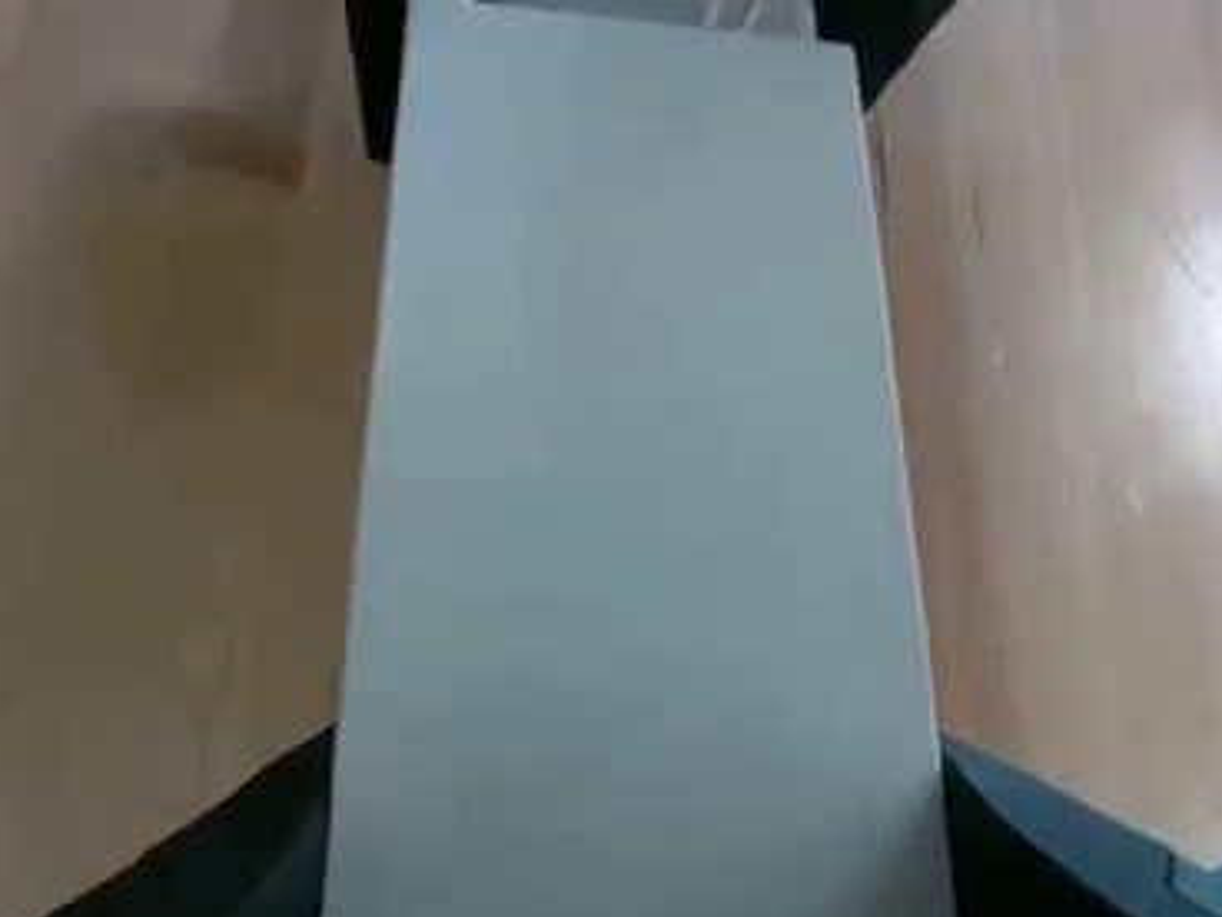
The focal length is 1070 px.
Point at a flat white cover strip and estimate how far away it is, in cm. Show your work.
Pixel: (625, 599)
Endpoints: (350, 598), (921, 598)
Span in pixels = 921 - 350 = 571 px
Physical span ≈ 4.7 cm
Depth = focal length * physical span / span in pixels = 1070 * 4.7 / 571 = 8.8 cm
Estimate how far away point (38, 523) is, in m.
0.140
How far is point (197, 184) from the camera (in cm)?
15.9
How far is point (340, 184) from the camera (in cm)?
16.4
